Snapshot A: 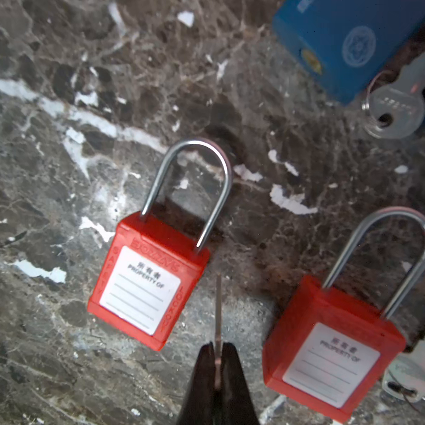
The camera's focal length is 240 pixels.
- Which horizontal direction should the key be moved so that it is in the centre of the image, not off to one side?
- left
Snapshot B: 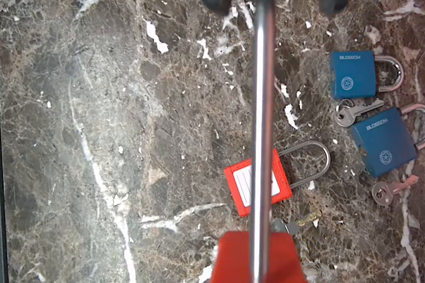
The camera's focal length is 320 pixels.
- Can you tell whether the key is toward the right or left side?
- right
